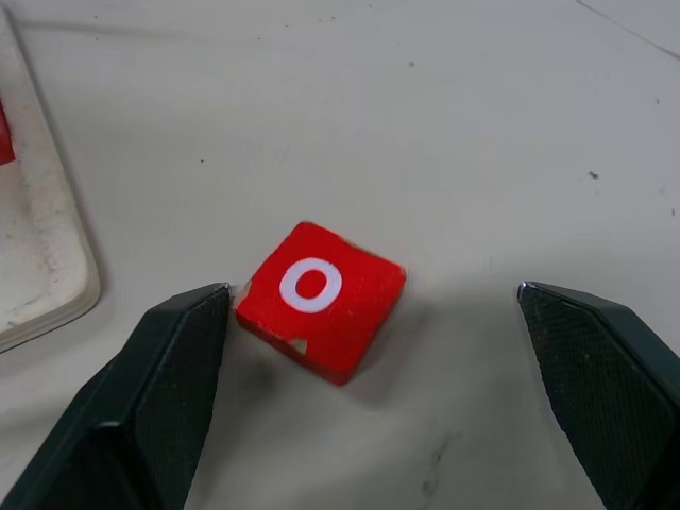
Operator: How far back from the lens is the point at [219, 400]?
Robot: about 9.0 centimeters
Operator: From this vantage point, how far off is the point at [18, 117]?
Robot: about 13.1 centimeters
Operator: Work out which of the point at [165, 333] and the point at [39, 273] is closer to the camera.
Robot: the point at [165, 333]
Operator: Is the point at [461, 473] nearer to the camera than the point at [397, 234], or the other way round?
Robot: the point at [461, 473]
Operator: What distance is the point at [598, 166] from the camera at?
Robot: about 13.6 centimeters
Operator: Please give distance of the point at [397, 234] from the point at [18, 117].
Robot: about 12.5 centimeters
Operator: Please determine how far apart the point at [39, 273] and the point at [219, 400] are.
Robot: about 5.6 centimeters
